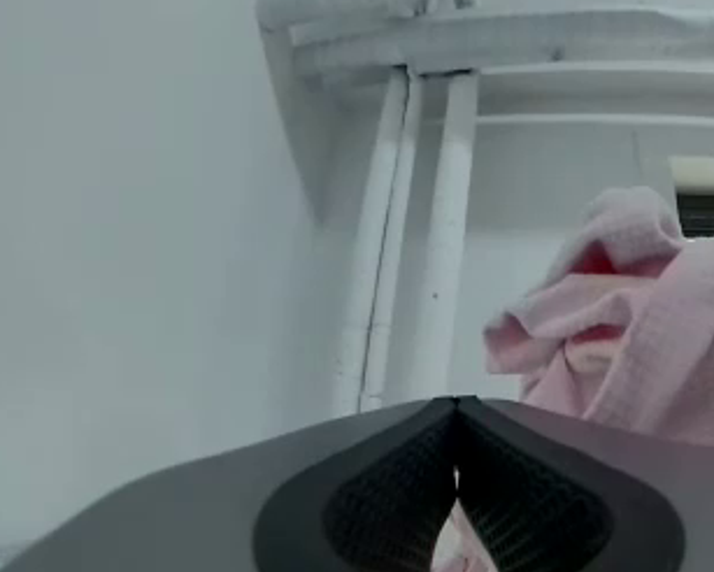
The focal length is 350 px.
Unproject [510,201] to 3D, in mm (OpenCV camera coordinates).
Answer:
(451, -249, 950)

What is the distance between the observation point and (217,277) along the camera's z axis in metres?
0.880

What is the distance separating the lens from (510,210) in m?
0.947

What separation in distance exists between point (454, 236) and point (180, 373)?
0.703 metres

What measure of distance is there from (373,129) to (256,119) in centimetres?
47.0

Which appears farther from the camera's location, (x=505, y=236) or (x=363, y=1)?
(x=505, y=236)

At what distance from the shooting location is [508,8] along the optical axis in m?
0.670

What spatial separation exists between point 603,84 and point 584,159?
0.945ft

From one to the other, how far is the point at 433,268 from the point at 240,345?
21.81 inches

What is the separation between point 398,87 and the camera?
3.050ft

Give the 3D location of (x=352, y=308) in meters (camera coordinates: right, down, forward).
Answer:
(-0.012, 0.053, 0.863)

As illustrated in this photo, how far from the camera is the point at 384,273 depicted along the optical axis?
84.5cm

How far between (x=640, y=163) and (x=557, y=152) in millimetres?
268

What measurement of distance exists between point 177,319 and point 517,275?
85.5 cm

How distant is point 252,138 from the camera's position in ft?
2.974

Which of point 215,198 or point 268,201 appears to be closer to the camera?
point 215,198

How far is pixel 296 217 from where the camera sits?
1.120 metres

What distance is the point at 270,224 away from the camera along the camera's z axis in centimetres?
102.5

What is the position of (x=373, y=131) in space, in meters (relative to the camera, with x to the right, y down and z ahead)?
(0.042, -0.562, 1.213)

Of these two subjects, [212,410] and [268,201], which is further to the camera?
[268,201]

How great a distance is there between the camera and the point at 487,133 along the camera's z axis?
1.014 m
